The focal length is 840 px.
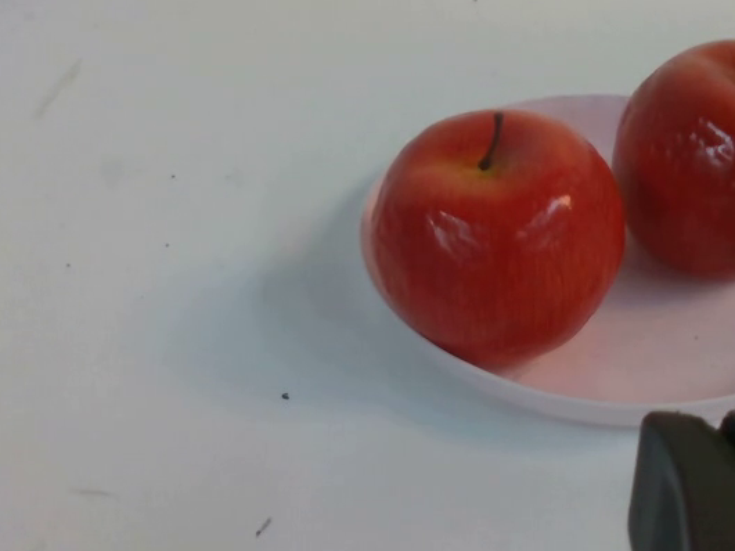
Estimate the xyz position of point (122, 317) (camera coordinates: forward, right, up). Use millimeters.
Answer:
(326, -94, -16)

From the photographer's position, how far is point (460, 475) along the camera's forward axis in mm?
257

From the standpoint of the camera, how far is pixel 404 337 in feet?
0.997

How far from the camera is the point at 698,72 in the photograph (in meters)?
0.272

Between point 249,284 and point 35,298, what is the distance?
86mm

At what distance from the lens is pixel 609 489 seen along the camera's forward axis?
24.9cm

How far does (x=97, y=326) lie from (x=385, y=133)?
0.547 ft

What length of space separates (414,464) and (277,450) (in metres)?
0.045

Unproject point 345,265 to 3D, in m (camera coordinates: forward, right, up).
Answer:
(0.338, -0.009, 0.004)

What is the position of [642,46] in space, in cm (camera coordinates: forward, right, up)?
(45.3, 14.7, 12.2)

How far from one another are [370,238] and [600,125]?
0.547 feet

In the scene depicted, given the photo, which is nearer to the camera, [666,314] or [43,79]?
[666,314]

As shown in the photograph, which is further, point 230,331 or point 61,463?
point 230,331

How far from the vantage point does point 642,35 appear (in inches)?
18.22

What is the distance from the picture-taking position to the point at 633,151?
0.926 ft

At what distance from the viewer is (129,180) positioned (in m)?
0.398

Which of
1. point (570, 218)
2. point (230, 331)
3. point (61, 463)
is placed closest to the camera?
point (570, 218)

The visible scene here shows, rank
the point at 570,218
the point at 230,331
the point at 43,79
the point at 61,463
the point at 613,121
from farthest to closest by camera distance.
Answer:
1. the point at 43,79
2. the point at 613,121
3. the point at 230,331
4. the point at 61,463
5. the point at 570,218

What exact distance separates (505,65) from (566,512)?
276 millimetres

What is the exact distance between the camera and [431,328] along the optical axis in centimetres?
25.8

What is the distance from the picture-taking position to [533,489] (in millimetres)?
251

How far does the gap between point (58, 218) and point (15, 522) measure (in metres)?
0.160

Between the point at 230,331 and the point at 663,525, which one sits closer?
the point at 663,525
